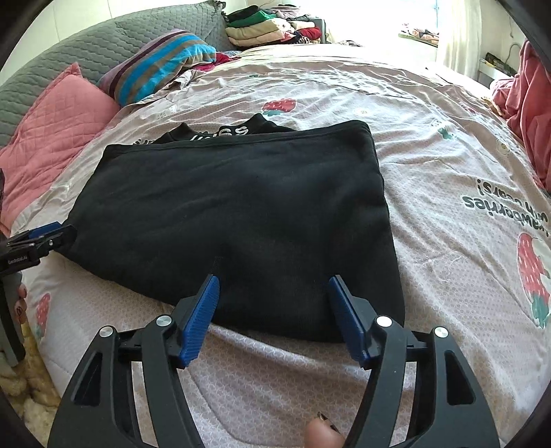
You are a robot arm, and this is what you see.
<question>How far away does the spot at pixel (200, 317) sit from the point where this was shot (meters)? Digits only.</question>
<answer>0.084</answer>
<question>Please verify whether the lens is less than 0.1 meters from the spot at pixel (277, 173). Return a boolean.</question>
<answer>False</answer>
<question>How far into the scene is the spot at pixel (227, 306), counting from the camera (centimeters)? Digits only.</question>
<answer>11.8</answer>
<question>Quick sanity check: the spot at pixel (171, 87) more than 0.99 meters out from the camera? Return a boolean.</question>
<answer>False</answer>
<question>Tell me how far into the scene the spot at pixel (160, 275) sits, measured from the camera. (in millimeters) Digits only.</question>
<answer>132</answer>
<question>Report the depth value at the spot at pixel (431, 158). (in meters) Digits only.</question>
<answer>0.200</answer>
